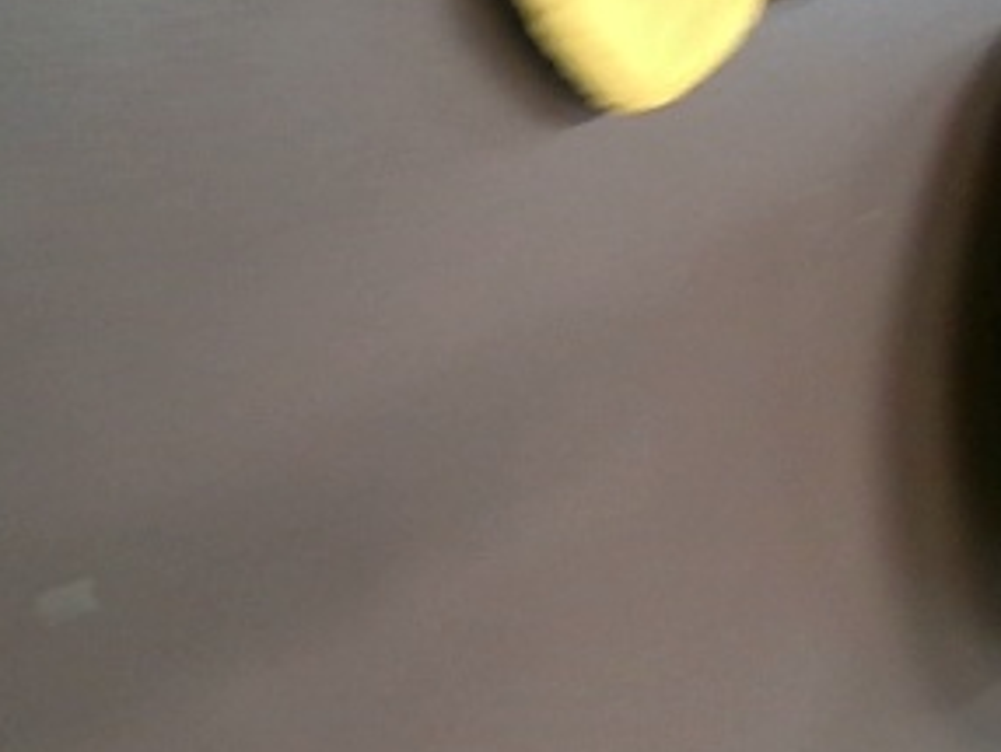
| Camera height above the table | 206 mm. |
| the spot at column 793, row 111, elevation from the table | 0 mm. |
